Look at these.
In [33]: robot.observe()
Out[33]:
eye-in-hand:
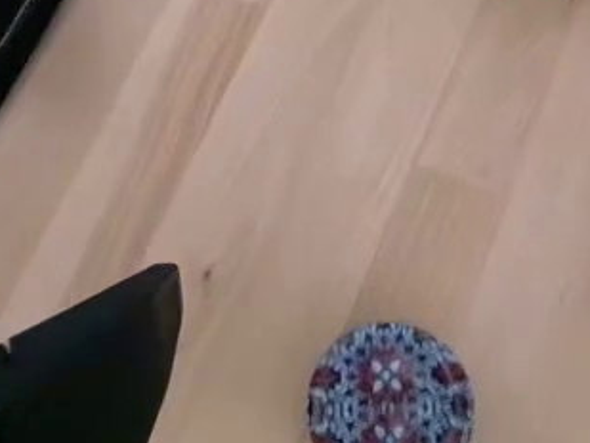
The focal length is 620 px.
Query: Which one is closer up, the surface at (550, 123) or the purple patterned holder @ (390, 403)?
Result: The purple patterned holder @ (390, 403)
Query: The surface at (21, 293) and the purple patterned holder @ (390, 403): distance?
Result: 16.9 centimetres
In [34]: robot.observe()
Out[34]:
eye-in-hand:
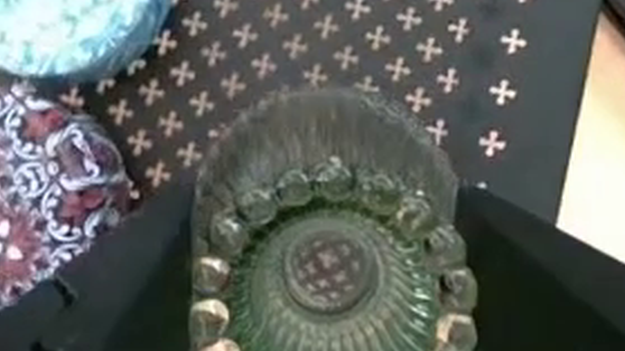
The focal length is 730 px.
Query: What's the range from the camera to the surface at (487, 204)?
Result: 10.1 centimetres
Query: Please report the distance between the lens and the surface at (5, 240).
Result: 18.2 centimetres
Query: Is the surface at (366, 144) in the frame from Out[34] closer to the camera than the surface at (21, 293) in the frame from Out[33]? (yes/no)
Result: Yes
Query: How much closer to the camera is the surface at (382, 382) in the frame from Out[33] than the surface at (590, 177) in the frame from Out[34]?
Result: 13.2 centimetres
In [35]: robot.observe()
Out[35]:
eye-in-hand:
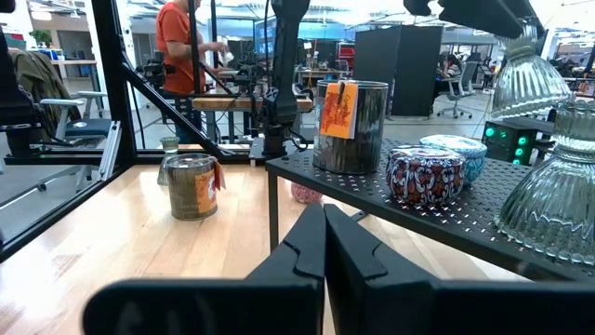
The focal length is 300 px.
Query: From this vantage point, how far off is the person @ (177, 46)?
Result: 180.3 centimetres
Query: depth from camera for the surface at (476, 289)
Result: 3.4 centimetres
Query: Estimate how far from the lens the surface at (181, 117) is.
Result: 71.8 centimetres
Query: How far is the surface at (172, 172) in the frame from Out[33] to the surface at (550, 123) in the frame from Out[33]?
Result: 17.8 centimetres
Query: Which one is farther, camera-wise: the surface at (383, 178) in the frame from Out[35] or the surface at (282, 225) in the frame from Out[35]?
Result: The surface at (282, 225) in the frame from Out[35]
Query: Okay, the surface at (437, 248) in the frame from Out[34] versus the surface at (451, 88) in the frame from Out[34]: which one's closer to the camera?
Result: The surface at (437, 248) in the frame from Out[34]
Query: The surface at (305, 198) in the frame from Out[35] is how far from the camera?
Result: 55.7 centimetres
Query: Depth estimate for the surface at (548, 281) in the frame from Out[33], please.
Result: 27.0 centimetres
